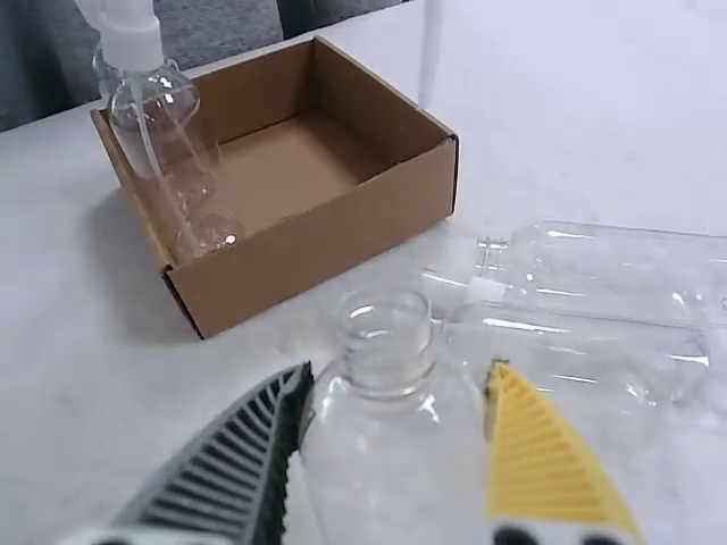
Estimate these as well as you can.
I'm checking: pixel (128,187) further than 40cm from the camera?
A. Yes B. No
B
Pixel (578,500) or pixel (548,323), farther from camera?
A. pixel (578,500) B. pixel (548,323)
B
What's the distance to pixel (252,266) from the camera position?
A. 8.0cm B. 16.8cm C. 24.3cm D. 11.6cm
C
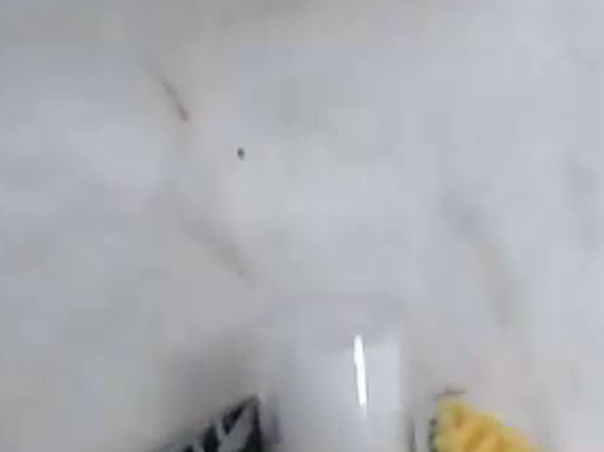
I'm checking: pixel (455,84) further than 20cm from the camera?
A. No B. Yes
A
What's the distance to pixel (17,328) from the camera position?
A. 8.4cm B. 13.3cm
B
